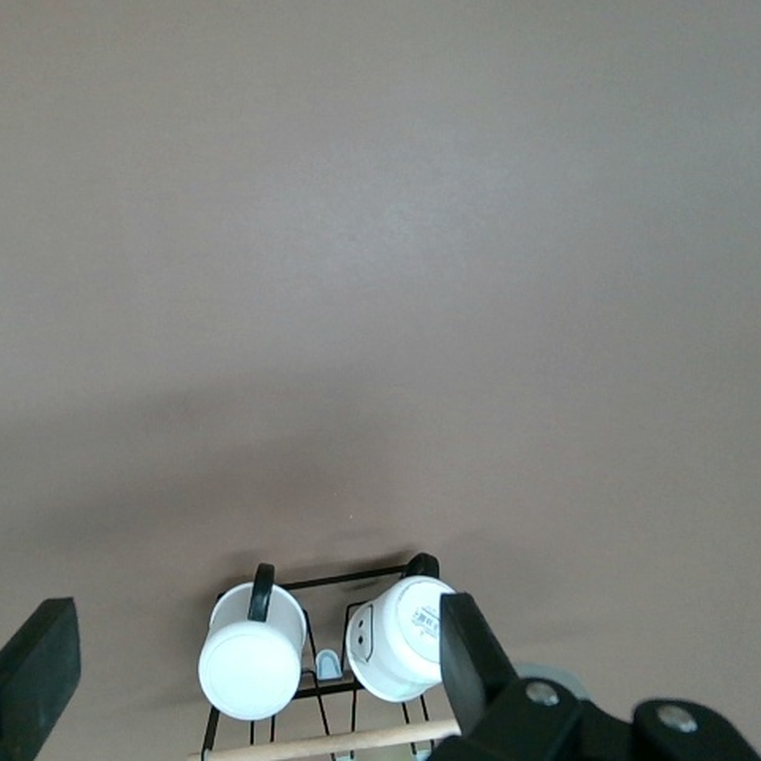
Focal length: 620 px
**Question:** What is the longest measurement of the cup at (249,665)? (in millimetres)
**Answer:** Approx. 120 millimetres.

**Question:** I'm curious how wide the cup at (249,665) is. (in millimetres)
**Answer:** Approx. 81 millimetres.

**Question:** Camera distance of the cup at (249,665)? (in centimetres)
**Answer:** Approx. 52 centimetres.

